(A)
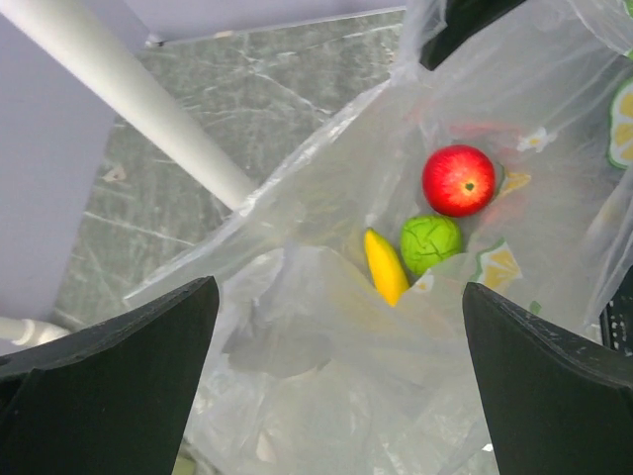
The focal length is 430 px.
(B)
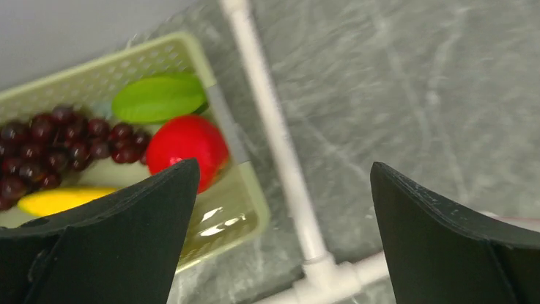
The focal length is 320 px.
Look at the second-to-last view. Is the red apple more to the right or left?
Right

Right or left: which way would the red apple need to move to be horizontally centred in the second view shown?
Right

